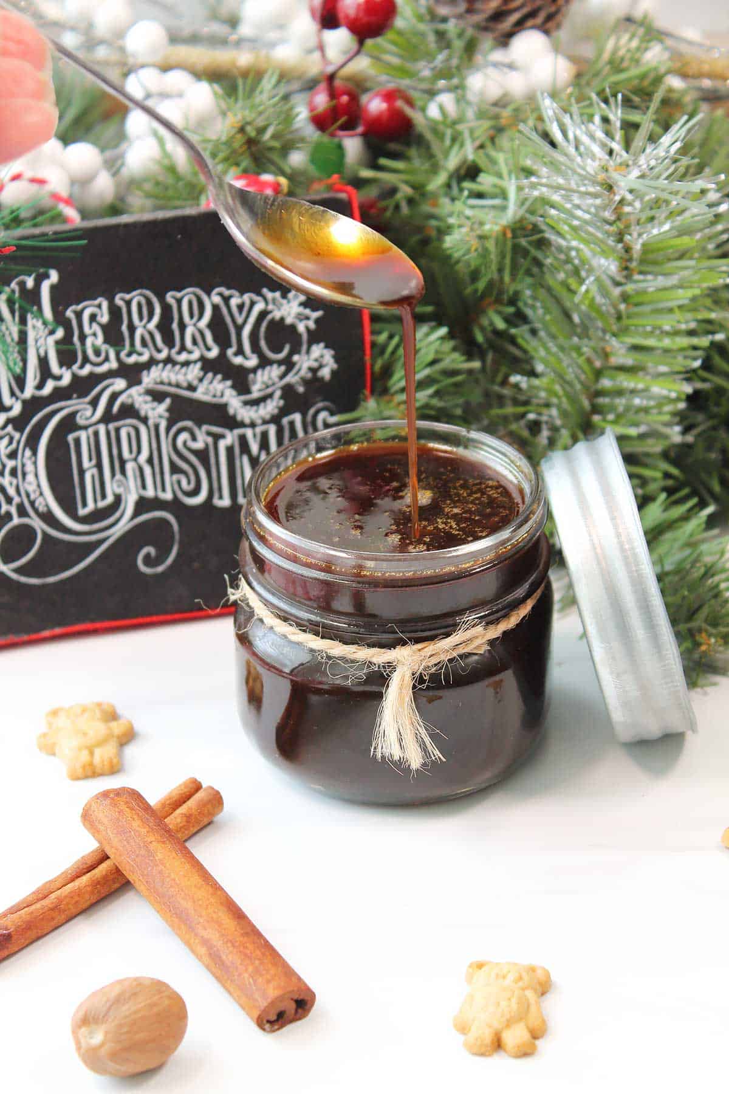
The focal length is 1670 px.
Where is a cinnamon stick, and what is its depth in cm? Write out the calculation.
Pixel: (197, 909)
Edge pixels: (96, 795), (295, 1021)
Apparent size = √((295 - 96)² + (1021 - 795)²) = 301 px
Physical size ≈ 6.8 cm
Distance from the camera = focal length · physical size / apparent size = 1670 · 6.8 / 301 = 37.7 cm
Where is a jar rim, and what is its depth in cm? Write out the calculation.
Pixel: (401, 559)
Edge pixels: (246, 504), (545, 500)
Apparent size = √((545 - 246)² + (504 - 500)²) = 299 px
Physical size ≈ 7.3 cm
Distance from the camera = focal length · physical size / apparent size = 1670 · 7.3 / 299 = 40.8 cm
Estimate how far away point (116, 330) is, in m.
0.473
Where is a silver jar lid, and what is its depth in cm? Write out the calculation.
Pixel: (616, 591)
Edge pixels: (577, 444), (658, 735)
Apparent size = √((658 - 577)² + (735 - 444)²) = 302 px
Physical size ≈ 7.5 cm
Distance from the camera = focal length · physical size / apparent size = 1670 · 7.5 / 302 = 41.5 cm
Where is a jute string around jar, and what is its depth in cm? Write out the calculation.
Pixel: (397, 668)
Edge pixels: (228, 598), (484, 651)
Apparent size = √((484 - 228)² + (651 - 598)²) = 261 px
Physical size ≈ 6.2 cm
Distance from the camera = focal length · physical size / apparent size = 1670 · 6.2 / 261 = 39.7 cm
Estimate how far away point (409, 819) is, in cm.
41.9
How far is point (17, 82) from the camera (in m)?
0.447
